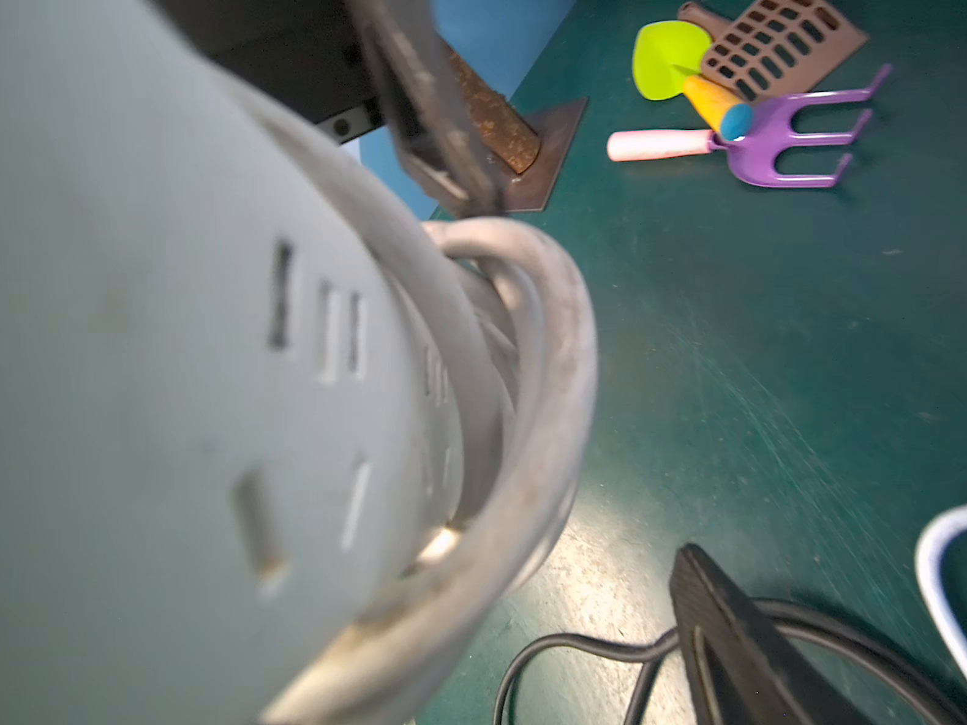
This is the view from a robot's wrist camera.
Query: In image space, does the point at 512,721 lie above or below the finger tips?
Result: below
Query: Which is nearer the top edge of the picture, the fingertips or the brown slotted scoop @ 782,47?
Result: the brown slotted scoop @ 782,47
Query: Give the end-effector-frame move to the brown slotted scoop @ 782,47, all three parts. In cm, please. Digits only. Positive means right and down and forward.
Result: [20.8, -13.9, 33.5]
